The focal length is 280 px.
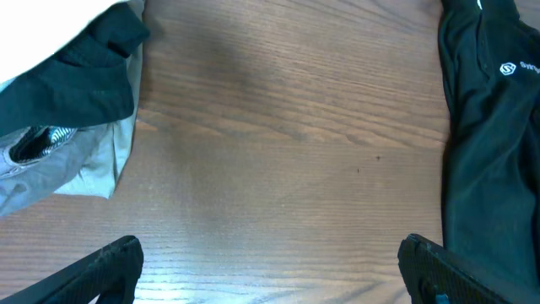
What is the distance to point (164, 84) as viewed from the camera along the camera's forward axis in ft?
1.052

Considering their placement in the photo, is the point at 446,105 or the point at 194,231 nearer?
the point at 194,231

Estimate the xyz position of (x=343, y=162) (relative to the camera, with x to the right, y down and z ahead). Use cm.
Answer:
(9.7, 1.4, 37.0)

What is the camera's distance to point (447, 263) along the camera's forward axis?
7.2 centimetres

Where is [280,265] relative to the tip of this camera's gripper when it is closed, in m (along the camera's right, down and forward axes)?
(0.011, 0.101, 0.229)

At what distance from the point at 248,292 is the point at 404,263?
0.258 meters

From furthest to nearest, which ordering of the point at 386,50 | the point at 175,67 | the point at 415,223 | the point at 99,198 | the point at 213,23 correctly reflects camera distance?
the point at 386,50
the point at 415,223
the point at 213,23
the point at 175,67
the point at 99,198

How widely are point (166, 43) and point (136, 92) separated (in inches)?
2.93

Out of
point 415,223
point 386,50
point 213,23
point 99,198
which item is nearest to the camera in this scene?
point 99,198

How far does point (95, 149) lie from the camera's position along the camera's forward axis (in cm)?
26.5

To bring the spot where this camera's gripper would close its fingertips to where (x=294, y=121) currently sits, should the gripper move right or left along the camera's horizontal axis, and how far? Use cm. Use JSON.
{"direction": "right", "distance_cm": 3.0}

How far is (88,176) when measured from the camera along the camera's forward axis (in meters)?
0.257

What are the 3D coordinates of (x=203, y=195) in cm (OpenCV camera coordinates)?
(-7.8, 4.9, 31.3)

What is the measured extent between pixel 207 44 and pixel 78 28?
0.162 metres

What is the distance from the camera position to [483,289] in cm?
6.0

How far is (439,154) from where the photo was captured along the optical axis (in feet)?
1.375

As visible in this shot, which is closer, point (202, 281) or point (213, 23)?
point (202, 281)

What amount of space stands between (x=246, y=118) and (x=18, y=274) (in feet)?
0.895

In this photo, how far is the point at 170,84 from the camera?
32.3 centimetres

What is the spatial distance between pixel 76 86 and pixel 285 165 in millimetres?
227

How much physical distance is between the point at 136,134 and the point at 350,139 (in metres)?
0.270

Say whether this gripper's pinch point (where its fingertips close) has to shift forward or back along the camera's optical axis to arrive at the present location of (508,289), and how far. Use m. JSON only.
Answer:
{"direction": "back", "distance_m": 0.037}

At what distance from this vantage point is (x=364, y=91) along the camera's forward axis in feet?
1.310

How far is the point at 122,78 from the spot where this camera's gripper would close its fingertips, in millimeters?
213

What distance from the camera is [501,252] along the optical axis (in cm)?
41.4

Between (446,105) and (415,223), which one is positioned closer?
(415,223)

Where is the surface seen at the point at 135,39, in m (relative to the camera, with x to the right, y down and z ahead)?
(-0.122, -0.101, 0.243)
